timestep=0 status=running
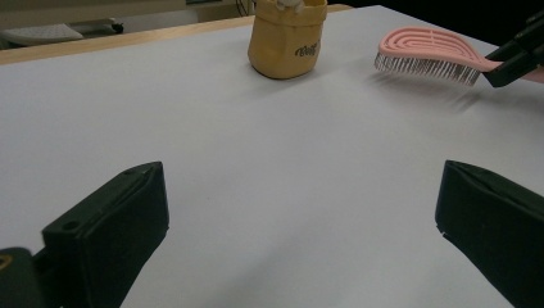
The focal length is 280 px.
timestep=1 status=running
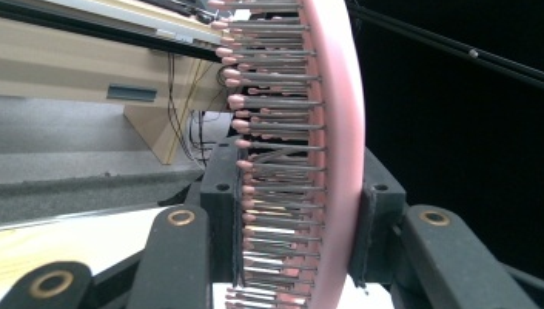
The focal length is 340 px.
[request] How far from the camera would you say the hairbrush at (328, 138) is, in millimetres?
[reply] 77
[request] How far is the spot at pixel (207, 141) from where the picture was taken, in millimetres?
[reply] 1936
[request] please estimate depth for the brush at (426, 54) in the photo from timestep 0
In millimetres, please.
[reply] 306
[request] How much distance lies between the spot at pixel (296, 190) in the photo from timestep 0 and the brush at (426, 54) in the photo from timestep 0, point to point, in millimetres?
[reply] 232
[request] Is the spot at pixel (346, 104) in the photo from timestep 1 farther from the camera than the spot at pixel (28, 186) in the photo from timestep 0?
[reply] no
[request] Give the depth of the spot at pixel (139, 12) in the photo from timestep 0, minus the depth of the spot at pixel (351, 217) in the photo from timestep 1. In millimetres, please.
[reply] 1203
